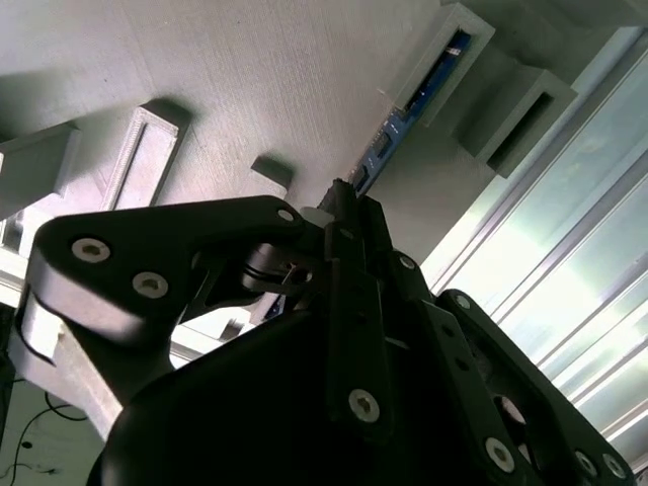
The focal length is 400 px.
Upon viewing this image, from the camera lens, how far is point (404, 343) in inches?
3.81

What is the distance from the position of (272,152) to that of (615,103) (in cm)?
13.9

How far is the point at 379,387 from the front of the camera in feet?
0.237

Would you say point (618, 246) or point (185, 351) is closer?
point (618, 246)

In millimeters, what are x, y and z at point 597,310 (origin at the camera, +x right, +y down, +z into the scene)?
(143, 37, 206)

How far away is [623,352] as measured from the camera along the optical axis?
0.218 m

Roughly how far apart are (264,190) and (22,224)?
12.9cm

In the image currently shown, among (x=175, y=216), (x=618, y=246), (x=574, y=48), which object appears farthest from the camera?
(x=618, y=246)

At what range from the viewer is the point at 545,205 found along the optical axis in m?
0.180

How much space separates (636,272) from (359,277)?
0.172 meters

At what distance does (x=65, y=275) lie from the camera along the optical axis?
0.223ft

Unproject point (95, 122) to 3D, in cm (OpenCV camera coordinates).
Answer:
(-9.3, -4.8, 16.2)

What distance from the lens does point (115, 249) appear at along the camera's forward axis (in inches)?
3.05

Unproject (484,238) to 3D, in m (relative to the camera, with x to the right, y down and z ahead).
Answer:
(0.076, -0.001, 0.188)

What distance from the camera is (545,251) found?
191 mm

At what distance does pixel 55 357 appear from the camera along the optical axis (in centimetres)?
7.4

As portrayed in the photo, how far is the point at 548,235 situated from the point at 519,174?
36mm

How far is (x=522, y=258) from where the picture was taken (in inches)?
7.60

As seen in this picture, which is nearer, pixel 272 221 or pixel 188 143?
pixel 272 221

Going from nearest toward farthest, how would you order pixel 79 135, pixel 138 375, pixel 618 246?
pixel 138 375, pixel 79 135, pixel 618 246

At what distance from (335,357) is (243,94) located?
11.8cm

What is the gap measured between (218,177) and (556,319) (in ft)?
0.607

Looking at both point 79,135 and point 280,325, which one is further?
point 79,135
